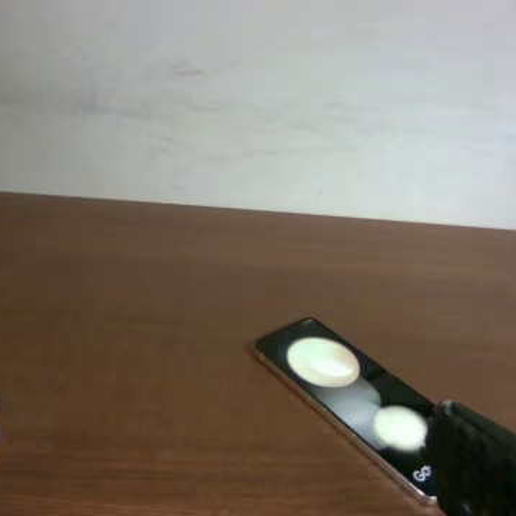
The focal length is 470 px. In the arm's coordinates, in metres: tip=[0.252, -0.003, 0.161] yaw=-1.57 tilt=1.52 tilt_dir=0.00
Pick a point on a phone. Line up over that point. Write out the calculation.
Phone: at (360, 396)
Where the gripper would land: below the picture
Offset right in the picture ~ 0.112 m
Offset up in the picture ~ 0.183 m
Picture right, in the arm's axes = (cos(yaw), sin(yaw)) = (cos(-1.57), sin(-1.57)) = (0.001, -1.000)
Picture up, in the arm's axes = (-sin(yaw), cos(yaw)) = (1.000, 0.001)
Move = offset right * picture right + offset up * picture up = 0.112 * (0.001, -1.000) + 0.183 * (1.000, 0.001) = (0.183, -0.112) m
Target = tip + move = (0.252, -0.003) + (0.183, -0.112) = (0.435, -0.115) m
Length of the move = sqrt(0.183**2 + (-0.112)**2) = 0.215 m
Lined up to begin with (within 0.02 m)? 0.215 >= 0.02, so no
